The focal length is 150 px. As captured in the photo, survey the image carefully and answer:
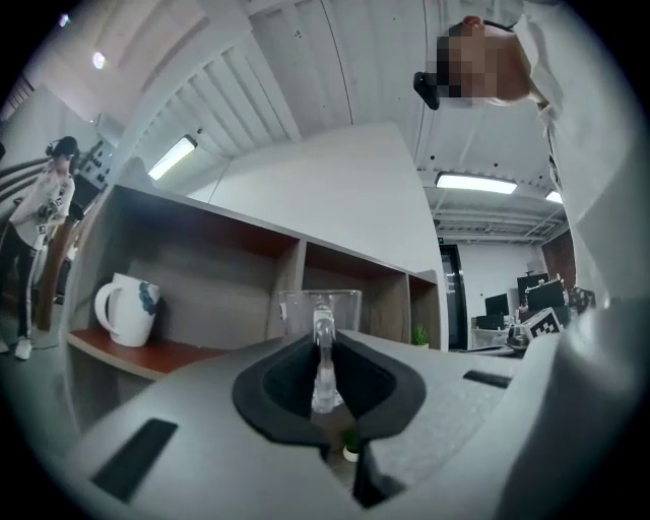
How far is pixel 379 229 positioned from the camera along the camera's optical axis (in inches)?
31.68

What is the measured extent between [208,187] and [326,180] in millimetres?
1590

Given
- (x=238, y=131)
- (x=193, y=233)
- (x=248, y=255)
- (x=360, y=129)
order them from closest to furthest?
1. (x=193, y=233)
2. (x=248, y=255)
3. (x=360, y=129)
4. (x=238, y=131)

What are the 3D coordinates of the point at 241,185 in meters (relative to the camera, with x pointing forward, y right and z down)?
(1.331, -0.811, -0.706)

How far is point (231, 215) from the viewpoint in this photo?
192mm

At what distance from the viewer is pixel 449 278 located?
2951 mm

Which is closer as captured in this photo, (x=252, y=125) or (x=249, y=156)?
(x=252, y=125)

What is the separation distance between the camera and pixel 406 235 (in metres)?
0.75

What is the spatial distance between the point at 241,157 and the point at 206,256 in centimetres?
200.4

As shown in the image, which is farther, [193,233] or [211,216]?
[193,233]

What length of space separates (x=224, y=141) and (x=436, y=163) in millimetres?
2693

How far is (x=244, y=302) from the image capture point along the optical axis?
272mm

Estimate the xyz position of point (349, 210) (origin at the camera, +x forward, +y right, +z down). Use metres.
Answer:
(0.894, 0.159, -0.277)

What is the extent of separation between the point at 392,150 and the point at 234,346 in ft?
4.73

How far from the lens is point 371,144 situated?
1079 millimetres

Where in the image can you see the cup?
(316, 308)

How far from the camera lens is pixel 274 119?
1.28 metres

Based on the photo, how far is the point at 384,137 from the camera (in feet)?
3.55
